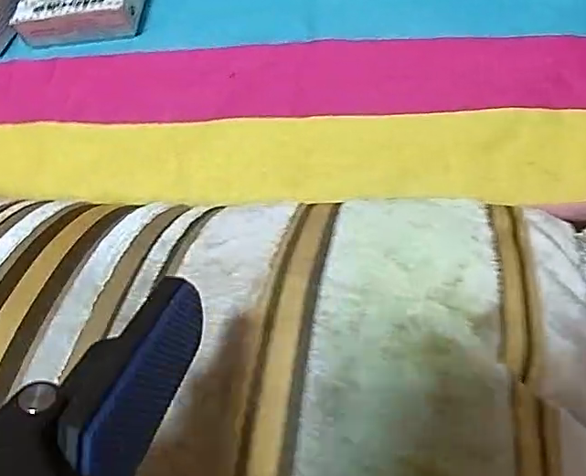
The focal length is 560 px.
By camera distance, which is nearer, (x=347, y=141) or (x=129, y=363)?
(x=129, y=363)

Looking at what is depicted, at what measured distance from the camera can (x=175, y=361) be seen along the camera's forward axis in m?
0.109

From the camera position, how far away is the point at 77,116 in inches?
10.12

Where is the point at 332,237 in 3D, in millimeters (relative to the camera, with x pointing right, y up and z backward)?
(12, 0, -171)

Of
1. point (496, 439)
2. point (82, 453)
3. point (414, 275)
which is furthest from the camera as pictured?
point (414, 275)

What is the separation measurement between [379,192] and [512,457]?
12.1cm

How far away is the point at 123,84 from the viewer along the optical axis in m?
0.259

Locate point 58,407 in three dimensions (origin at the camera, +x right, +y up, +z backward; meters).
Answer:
(-0.037, -0.028, -0.081)

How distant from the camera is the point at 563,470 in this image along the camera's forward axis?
12.2 centimetres

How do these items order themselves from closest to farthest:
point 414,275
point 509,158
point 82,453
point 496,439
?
point 82,453, point 496,439, point 414,275, point 509,158

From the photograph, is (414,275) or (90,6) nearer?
(414,275)

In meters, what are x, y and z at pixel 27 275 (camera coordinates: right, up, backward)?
(-0.086, -0.015, -0.168)

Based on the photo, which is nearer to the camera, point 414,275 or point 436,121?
point 414,275

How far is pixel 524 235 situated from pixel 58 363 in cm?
15.1

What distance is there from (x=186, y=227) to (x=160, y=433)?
75 mm

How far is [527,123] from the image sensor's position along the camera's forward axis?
215 millimetres

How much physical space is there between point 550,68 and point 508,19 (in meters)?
0.033

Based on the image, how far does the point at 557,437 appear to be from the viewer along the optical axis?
0.419 feet

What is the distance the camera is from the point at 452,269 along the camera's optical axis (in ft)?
0.522

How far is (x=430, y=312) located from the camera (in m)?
0.146

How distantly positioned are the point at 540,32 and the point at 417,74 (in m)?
0.065

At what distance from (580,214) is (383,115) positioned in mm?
91

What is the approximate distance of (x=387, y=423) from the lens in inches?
4.87
